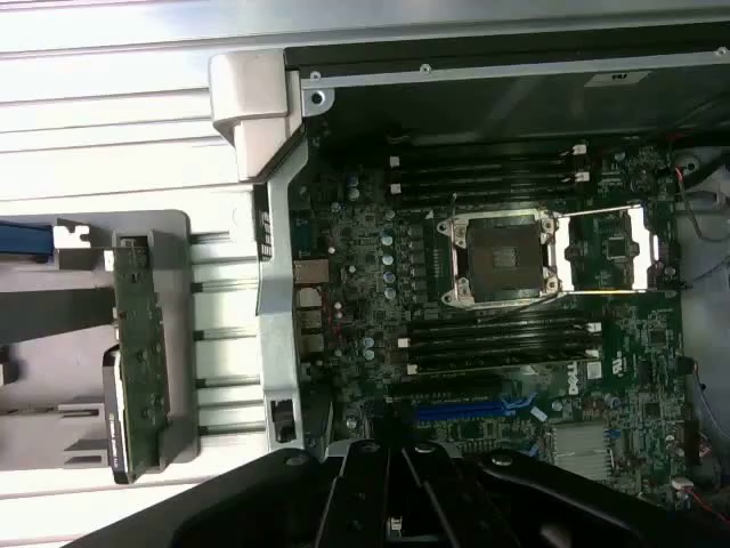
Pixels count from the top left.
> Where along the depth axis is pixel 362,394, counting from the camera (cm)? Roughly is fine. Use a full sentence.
From the lens, pixel 362,394 is about 35cm away.
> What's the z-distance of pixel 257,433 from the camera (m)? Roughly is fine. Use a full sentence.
In camera coordinates, pixel 257,433 has a depth of 0.37m.
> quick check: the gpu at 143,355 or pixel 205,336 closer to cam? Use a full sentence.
Of pixel 205,336 and the gpu at 143,355, the one nearer the lens is the gpu at 143,355.
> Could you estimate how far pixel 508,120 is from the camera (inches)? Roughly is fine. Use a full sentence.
Pixel 508,120 has a depth from the camera of 12in.
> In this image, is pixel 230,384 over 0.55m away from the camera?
No
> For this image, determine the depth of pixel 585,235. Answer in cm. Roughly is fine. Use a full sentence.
Pixel 585,235 appears at a camera distance of 35cm.
